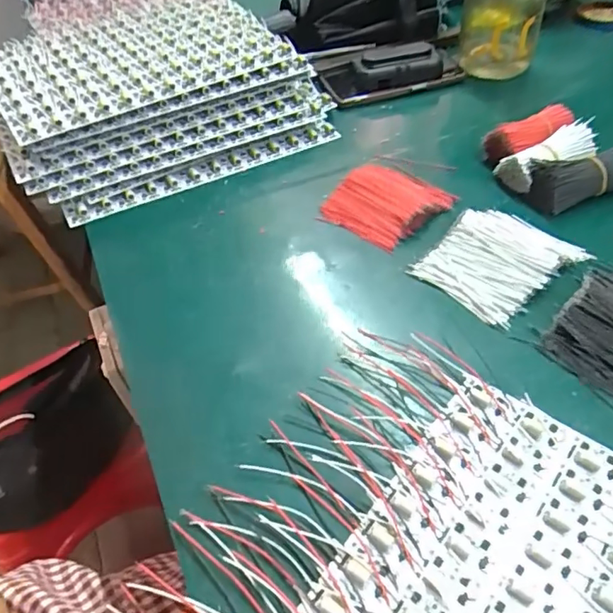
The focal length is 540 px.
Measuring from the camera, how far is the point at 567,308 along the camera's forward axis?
1.280 feet

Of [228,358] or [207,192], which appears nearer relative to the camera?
[228,358]

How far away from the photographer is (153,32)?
2.075 ft

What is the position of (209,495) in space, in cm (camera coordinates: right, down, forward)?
(-5.6, 11.1, 31.6)

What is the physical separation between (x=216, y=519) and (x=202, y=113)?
39.6 centimetres

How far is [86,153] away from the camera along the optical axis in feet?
1.670

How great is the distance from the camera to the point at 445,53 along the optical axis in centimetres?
68.8

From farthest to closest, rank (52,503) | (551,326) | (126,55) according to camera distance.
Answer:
(52,503)
(126,55)
(551,326)

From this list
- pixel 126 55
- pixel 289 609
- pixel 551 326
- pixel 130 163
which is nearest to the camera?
pixel 289 609

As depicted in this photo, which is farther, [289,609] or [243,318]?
[243,318]

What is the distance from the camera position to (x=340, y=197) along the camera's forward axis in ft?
1.630

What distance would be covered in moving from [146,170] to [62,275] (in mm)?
744

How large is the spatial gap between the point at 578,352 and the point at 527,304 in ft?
0.165

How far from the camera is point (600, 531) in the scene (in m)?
0.294

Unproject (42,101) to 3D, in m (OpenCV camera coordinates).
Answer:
(-0.258, -0.200, 0.528)

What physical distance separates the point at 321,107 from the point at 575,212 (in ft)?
0.928

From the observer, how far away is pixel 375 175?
50.0 cm

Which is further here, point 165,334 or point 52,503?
point 52,503

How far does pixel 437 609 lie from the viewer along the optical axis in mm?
273

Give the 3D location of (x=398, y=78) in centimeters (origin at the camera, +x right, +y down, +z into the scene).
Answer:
(10.6, -26.3, 62.3)

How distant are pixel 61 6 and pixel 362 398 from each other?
2.827ft

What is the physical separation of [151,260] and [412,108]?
0.355 metres

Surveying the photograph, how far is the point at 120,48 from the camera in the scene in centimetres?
60.9
